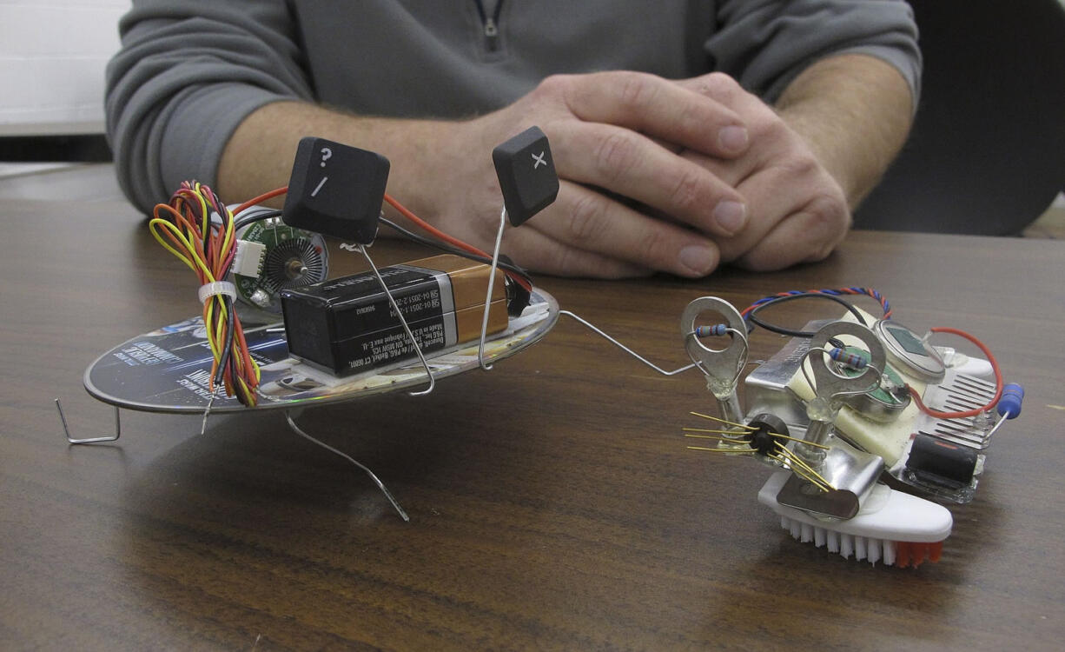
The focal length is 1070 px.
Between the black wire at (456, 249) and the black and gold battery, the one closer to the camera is the black and gold battery.
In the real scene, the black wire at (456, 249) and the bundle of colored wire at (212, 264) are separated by 6.8 cm, point to point.
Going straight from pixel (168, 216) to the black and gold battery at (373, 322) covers 5.4 cm.
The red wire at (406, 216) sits 25.6 cm from the camera.
